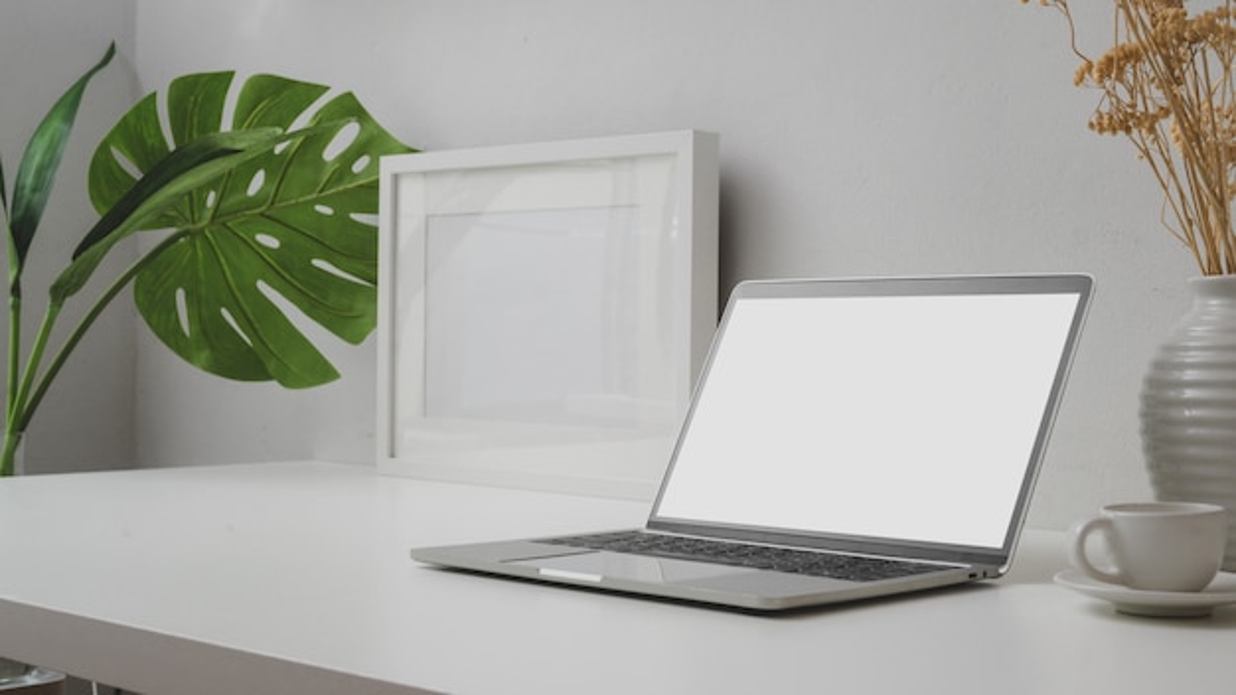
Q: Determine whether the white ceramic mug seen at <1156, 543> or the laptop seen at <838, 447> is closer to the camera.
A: the white ceramic mug
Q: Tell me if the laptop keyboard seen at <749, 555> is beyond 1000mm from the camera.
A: yep
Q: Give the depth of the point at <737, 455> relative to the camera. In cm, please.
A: 165.9cm
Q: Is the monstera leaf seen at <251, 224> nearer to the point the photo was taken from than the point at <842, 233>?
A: nope
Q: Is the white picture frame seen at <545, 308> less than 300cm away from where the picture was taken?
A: yep
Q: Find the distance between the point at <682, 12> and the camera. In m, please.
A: 2.002m
